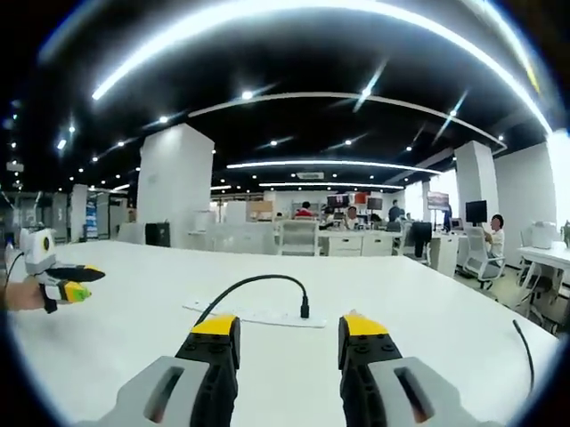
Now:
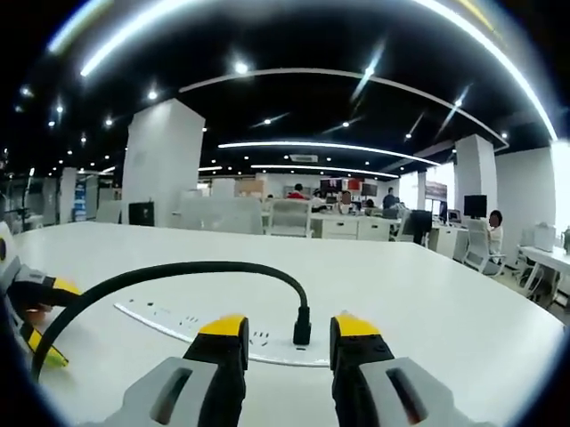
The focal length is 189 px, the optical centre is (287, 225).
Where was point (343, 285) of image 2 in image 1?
[334, 289]
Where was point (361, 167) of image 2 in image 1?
[366, 181]
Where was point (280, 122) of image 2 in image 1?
[286, 143]
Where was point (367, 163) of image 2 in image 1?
[371, 177]
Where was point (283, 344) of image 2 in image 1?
[295, 318]
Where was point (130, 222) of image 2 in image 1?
[147, 242]
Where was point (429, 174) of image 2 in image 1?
[433, 183]
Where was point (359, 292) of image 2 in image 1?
[344, 293]
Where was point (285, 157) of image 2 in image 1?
[292, 175]
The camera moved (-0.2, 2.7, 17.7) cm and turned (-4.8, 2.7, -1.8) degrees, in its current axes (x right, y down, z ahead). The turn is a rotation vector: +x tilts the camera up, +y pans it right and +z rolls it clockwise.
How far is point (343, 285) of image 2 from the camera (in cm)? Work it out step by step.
In image 1: (334, 289)
Lens distortion: small
Without the rotation = (334, 289) rotated by (4.8, -2.7, 1.8) degrees = (322, 272)
Parallax in x = 322 - 343 = -21 px
Pixels from centre = 322 - 287 = 35 px
Depth = (focal length × move right - pixels from centre × move ahead) / parallax = (189 × (-0.2) - 35 × 17.7) / (-21) = (-37.8 - 619.5) / (-21) = -657.3 / (-21) = 31.3 cm
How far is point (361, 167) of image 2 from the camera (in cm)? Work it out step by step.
In image 1: (366, 181)
Lens distortion: too large to triangulate
Estimated depth ≈ 478.4 cm
